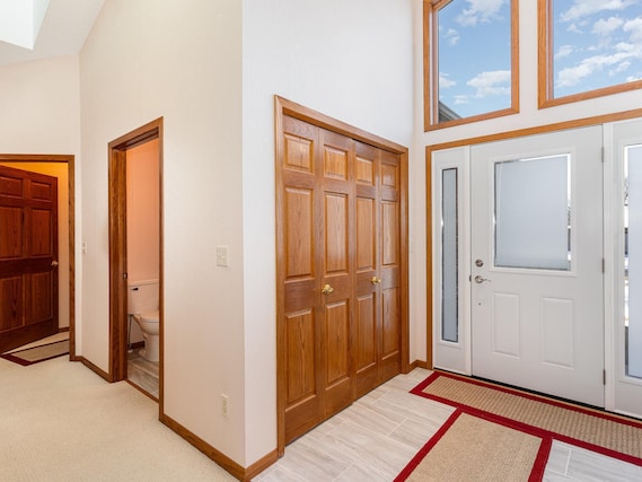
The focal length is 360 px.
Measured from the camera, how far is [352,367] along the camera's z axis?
2.61 meters

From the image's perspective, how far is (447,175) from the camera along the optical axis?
3198 millimetres

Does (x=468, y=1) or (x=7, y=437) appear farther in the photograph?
(x=468, y=1)

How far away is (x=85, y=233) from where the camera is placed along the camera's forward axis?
11.4 ft

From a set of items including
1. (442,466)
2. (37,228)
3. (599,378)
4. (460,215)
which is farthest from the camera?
(37,228)

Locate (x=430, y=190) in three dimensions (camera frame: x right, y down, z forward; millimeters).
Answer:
(995, -461, 3243)

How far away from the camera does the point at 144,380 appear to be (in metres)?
3.09

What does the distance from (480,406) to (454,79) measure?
2.76m

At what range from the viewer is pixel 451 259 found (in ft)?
10.5

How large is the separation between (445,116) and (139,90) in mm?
2553

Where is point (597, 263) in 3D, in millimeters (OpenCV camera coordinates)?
(1963, 161, 2529)

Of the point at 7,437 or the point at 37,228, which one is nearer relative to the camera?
the point at 7,437

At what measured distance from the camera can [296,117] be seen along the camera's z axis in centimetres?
215

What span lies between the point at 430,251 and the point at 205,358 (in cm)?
213

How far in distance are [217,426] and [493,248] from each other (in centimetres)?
244

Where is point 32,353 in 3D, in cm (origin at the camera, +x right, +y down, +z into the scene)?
(-301, 118, 374)

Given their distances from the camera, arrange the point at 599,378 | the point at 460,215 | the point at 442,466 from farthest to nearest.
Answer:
1. the point at 460,215
2. the point at 599,378
3. the point at 442,466

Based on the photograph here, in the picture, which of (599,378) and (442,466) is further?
(599,378)

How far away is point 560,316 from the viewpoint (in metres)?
2.69

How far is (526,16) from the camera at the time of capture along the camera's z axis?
279cm

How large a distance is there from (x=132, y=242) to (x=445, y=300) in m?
3.19

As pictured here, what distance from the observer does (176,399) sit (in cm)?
229

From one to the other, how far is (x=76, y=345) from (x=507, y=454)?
3803 millimetres
